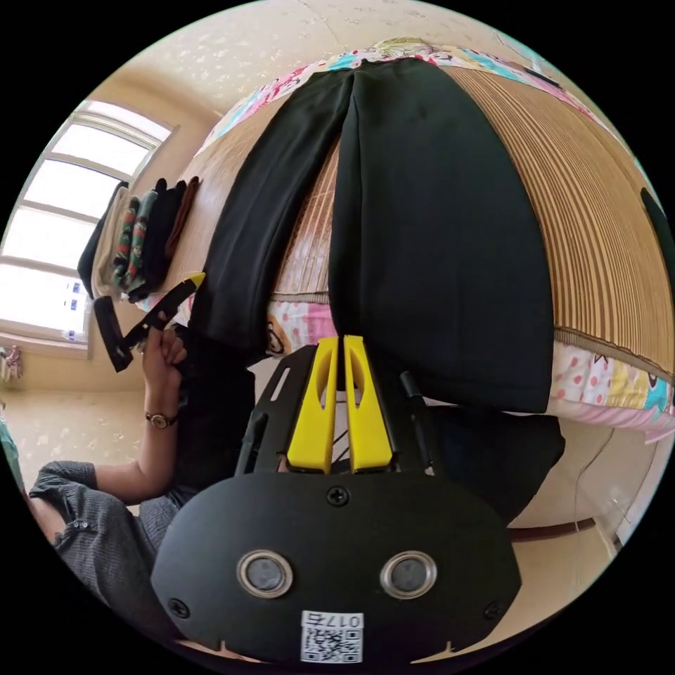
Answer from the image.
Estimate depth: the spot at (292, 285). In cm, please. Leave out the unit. 23.1
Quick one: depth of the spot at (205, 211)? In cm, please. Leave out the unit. 38.5
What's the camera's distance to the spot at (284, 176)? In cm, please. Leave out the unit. 25.7
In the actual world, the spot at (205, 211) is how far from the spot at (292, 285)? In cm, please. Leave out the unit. 44.3
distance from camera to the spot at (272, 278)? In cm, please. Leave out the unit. 24.8
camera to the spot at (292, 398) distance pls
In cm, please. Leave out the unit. 7.9
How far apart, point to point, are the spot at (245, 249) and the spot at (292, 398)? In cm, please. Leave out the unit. 28.5
